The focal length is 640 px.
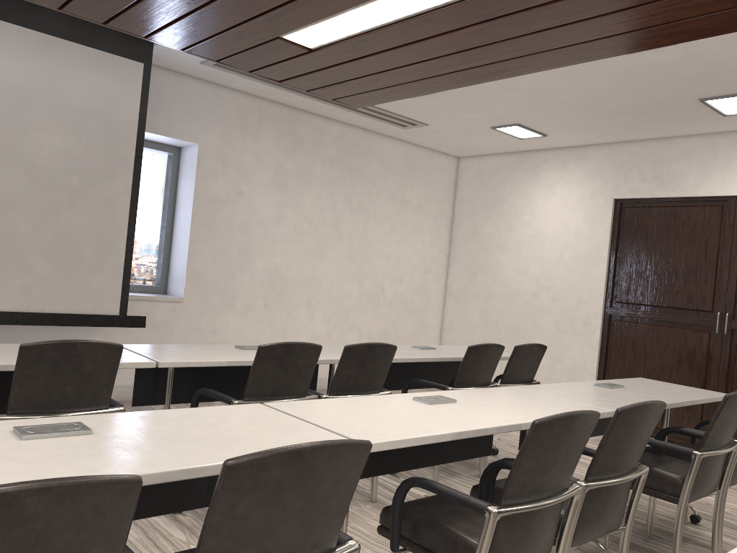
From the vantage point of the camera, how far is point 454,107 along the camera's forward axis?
5.94 metres

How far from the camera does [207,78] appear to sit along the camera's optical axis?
580cm

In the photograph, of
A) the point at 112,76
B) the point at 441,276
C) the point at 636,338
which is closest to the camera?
the point at 112,76

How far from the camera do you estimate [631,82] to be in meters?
4.79

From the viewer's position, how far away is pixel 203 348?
11.9 feet

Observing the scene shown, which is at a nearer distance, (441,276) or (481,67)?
(481,67)

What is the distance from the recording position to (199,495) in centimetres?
218

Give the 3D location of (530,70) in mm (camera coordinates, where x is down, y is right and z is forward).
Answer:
(-1099, 863, 3411)

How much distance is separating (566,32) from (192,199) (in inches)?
155

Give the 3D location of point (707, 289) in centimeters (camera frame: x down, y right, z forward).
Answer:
(12, 314, 592)

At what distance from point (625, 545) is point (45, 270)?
13.1 feet

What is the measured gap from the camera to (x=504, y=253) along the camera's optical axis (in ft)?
24.9

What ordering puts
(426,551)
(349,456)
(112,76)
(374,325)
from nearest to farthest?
(349,456), (426,551), (112,76), (374,325)

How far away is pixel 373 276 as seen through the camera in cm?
740

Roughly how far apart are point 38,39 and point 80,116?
0.55 metres

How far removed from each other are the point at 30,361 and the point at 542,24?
250cm

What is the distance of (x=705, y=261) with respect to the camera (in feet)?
19.5

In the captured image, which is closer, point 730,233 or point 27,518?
point 27,518

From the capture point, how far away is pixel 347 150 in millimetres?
7023

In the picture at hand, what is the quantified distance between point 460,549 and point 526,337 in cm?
548

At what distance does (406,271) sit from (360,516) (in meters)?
4.57

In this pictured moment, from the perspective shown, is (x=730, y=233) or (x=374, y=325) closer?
(x=730, y=233)

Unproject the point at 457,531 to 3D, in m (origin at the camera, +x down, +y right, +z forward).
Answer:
(0.82, 0.29, 2.05)
